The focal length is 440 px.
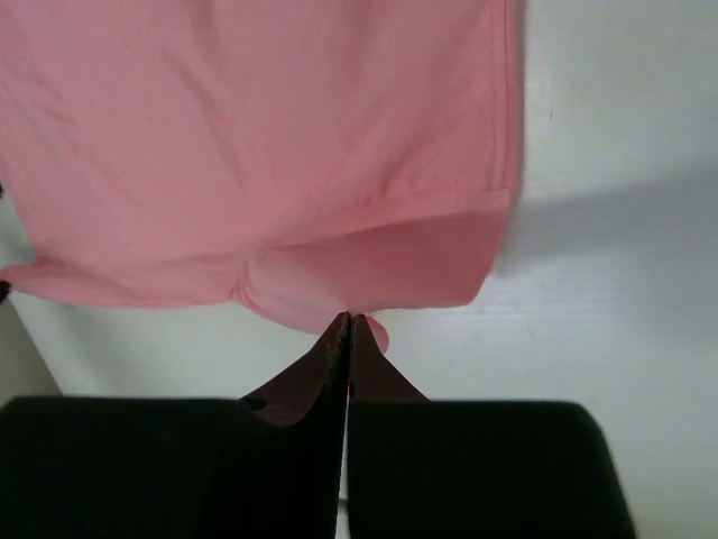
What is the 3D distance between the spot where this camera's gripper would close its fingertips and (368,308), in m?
0.13

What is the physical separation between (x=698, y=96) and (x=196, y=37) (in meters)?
0.26

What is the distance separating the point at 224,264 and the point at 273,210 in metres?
0.08

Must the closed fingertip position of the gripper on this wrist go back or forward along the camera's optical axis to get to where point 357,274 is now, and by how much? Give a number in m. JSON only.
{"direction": "forward", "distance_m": 0.118}

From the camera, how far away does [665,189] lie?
184 mm

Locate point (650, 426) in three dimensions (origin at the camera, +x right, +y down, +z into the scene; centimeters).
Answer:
(14.6, 8.3, 22.6)

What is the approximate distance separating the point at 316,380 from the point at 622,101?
17.3 cm

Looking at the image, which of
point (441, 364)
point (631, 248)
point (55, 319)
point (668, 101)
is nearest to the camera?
point (668, 101)

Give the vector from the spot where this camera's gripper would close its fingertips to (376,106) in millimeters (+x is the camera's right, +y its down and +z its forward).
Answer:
(10, -100, 73)

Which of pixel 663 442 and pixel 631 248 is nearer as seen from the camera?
pixel 631 248

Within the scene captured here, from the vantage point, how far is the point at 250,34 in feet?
0.81

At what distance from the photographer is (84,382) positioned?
638mm

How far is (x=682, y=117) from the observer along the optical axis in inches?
6.78

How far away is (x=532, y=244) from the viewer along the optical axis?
0.22 m

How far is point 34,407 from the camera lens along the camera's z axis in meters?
0.03

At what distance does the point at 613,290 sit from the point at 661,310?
0.86 inches

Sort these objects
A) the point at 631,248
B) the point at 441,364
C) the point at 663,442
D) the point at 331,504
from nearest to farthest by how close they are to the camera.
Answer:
the point at 331,504 → the point at 631,248 → the point at 663,442 → the point at 441,364

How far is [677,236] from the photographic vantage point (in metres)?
0.19

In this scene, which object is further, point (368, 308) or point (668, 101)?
point (368, 308)

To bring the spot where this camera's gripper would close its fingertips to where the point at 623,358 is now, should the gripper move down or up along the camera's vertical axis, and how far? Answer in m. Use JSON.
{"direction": "down", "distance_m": 0.028}

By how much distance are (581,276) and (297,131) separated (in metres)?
0.17

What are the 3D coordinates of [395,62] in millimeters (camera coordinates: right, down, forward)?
(13, -98, 210)

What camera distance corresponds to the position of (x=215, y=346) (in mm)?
413

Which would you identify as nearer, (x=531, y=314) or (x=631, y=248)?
(x=631, y=248)

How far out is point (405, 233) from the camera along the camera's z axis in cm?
24.2

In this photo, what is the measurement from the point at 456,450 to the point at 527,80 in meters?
0.20

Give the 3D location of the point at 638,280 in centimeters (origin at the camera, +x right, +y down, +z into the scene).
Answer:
(12.5, 0.6, 20.3)
